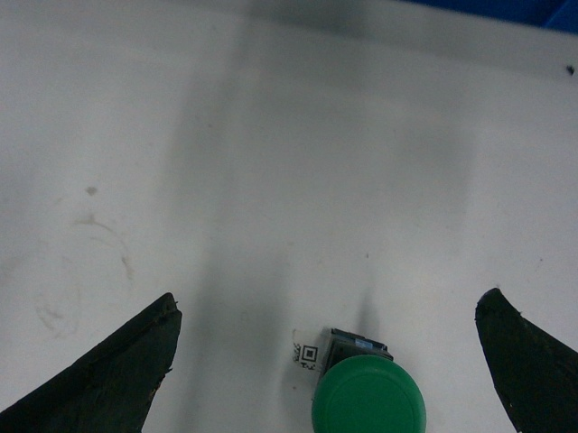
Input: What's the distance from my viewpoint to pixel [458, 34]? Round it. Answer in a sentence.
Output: The distance from the camera to pixel [458, 34] is 22cm.
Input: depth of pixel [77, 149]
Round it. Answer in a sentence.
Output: In this image, the depth of pixel [77, 149] is roughly 21cm.
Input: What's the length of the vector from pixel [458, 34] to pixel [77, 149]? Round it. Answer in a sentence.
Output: distance from pixel [458, 34] to pixel [77, 149] is roughly 24cm
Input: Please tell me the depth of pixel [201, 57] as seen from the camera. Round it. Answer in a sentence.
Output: The image puts pixel [201, 57] at a depth of 22cm.
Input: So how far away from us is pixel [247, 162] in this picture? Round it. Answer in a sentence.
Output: The distance from the camera to pixel [247, 162] is 21cm.
